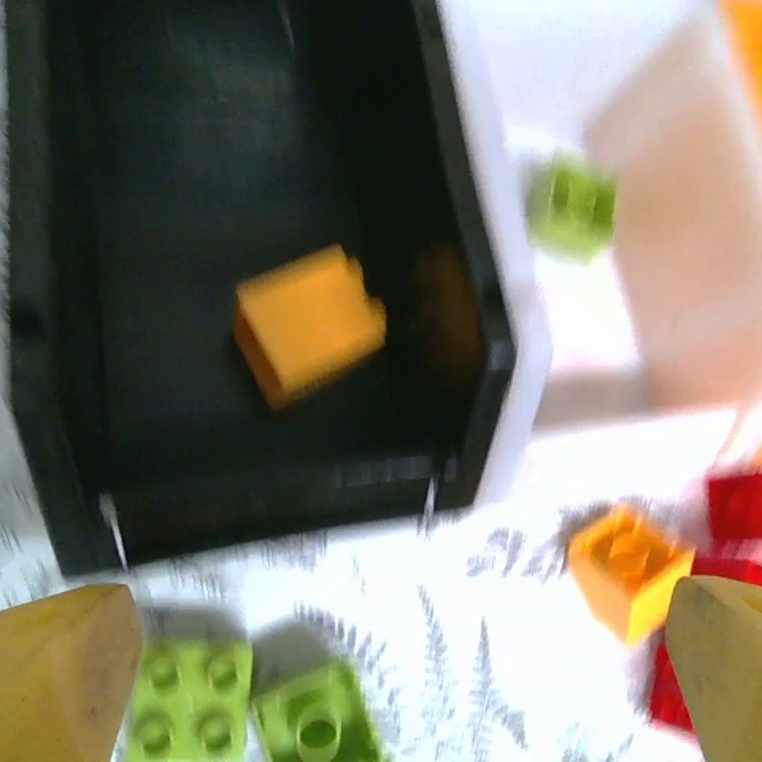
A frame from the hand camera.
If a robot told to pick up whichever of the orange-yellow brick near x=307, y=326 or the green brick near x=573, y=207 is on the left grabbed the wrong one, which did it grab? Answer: The green brick.
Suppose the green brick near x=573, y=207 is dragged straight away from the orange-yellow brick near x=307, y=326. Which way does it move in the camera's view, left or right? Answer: Right.
